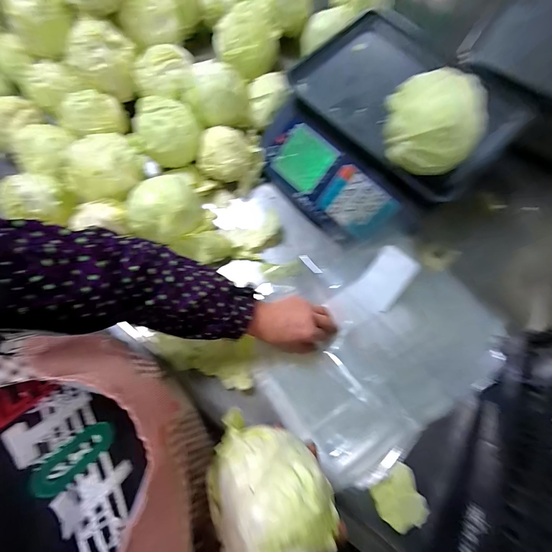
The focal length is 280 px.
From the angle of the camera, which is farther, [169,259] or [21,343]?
[169,259]

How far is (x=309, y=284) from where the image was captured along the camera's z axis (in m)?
0.501

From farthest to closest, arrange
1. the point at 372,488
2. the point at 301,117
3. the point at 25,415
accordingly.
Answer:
the point at 301,117
the point at 372,488
the point at 25,415

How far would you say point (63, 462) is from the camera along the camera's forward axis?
0.628 feet

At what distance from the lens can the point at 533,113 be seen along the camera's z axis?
46.2 centimetres

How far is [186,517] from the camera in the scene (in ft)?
0.801

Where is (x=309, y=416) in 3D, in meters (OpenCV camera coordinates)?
(0.052, 0.216, 0.437)

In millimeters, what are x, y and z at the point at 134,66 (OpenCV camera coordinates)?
(-263, -388, 528)

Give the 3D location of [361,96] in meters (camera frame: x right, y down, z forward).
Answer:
(0.142, -0.299, 0.474)

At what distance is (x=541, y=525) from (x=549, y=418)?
4.46 inches

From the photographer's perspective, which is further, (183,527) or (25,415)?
(183,527)

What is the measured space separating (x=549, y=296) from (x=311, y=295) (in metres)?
0.434

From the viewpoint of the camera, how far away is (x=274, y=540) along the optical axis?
233mm

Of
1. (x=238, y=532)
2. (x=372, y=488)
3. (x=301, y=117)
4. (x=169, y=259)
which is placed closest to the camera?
(x=238, y=532)

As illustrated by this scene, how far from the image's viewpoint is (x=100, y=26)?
504mm

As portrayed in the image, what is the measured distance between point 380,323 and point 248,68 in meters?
0.600

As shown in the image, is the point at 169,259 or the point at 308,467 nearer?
the point at 308,467

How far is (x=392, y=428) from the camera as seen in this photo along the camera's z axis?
1.399 feet

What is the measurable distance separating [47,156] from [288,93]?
0.439 metres

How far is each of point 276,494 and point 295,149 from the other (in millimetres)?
496

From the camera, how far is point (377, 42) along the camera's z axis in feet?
1.612

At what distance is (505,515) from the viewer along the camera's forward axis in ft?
1.130

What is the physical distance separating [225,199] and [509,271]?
1.822 feet
